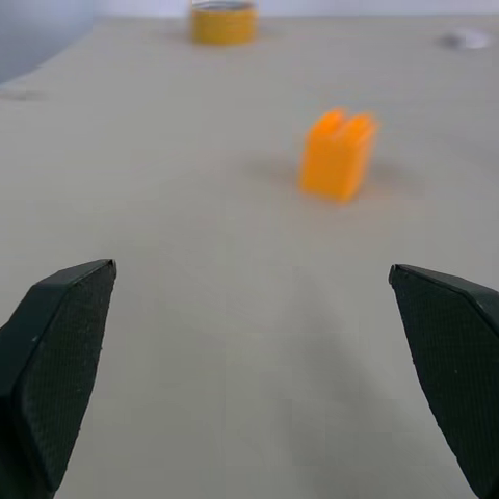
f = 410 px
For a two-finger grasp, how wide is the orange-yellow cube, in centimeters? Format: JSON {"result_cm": 3.9}
